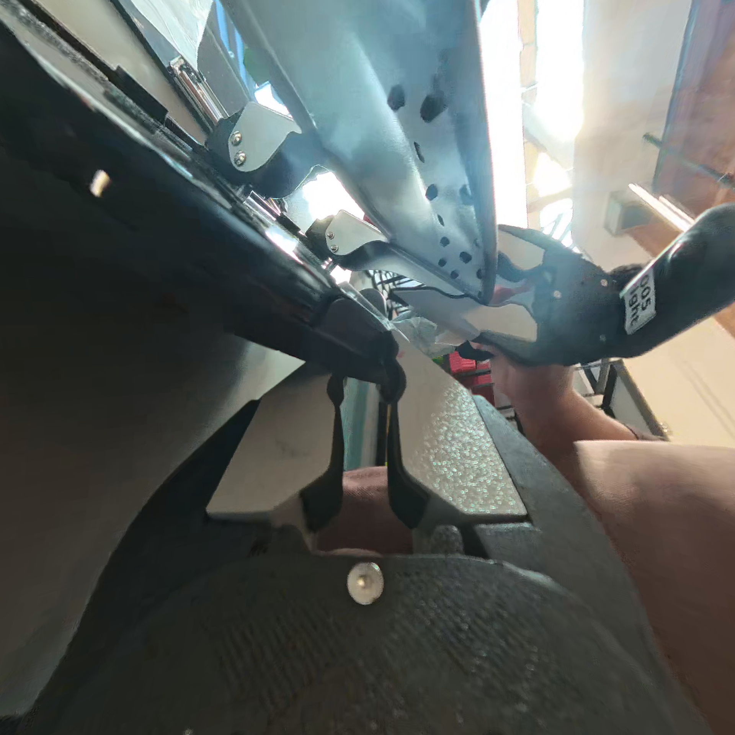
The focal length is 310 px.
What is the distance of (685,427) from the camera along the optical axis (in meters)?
2.363

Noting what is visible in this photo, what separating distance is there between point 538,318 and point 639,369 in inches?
137.13

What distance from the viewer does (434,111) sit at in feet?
0.297

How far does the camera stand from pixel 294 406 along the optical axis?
0.301 feet

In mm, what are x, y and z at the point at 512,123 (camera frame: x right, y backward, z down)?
(1630, -3460, -2743)

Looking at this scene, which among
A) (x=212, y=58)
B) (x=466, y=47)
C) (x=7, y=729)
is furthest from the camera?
(x=212, y=58)

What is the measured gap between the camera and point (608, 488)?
22.8 centimetres

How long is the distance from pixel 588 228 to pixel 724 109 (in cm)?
143.3

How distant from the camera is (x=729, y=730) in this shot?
0.132 meters

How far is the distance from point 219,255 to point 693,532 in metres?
0.291

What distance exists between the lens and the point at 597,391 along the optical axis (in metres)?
2.595

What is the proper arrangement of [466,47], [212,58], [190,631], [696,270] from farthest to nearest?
[212,58], [696,270], [466,47], [190,631]

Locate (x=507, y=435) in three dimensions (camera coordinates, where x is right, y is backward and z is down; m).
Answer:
(0.037, -0.082, 0.018)

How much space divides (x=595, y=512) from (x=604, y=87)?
4675 mm

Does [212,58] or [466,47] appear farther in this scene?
[212,58]

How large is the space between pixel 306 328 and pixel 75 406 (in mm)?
110

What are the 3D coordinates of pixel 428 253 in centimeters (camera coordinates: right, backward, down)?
(3.3, -16.7, -6.2)

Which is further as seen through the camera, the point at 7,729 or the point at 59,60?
the point at 7,729

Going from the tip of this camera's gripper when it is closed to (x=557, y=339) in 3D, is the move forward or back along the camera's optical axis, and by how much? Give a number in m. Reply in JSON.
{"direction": "forward", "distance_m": 0.056}

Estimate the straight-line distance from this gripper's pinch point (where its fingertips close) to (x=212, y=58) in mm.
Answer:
285

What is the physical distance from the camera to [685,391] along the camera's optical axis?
98.83 inches

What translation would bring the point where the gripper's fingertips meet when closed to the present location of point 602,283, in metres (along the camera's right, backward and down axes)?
(0.169, -0.069, -0.045)

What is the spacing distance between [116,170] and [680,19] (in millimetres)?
4951

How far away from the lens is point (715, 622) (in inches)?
6.13

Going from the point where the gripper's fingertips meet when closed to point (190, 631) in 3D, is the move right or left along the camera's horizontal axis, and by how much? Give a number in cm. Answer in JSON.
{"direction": "left", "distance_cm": 2.5}

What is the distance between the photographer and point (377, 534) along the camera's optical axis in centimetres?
23.3

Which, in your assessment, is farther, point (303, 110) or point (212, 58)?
point (212, 58)
